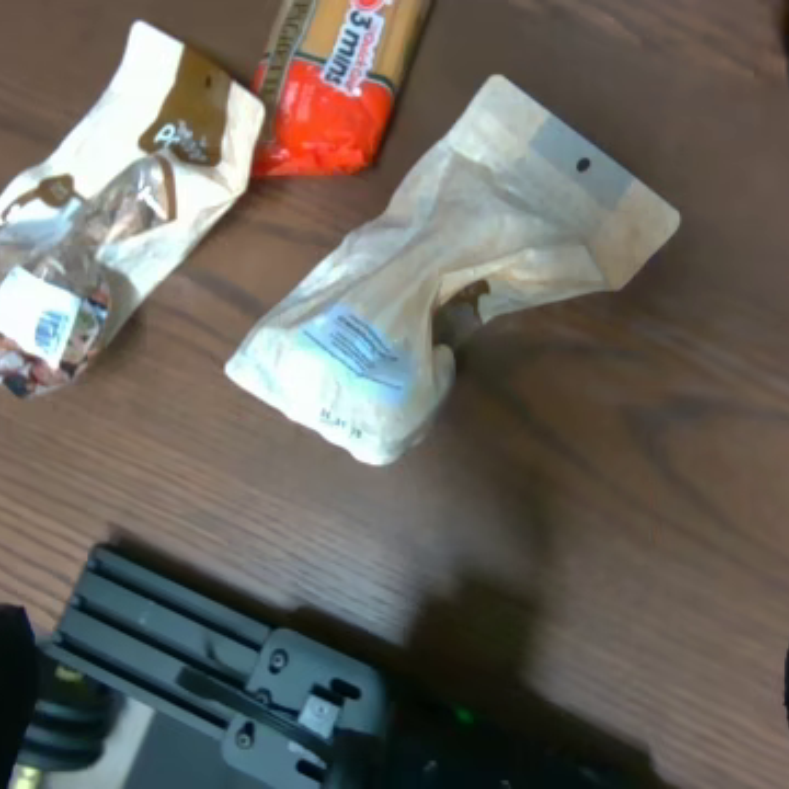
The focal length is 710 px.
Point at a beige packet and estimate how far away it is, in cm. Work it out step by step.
Pixel: (522, 226)
Opposite edges: (320, 432), (591, 146)
Apparent span = √((591 − 320)² + (432 − 146)²) = 394 px
Real span ≈ 20.7 cm
Depth = focal length × real span / apparent span = 710 × 20.7 / 394 = 37.3 cm
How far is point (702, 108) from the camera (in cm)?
41.0
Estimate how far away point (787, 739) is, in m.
0.34
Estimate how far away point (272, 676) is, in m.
0.34
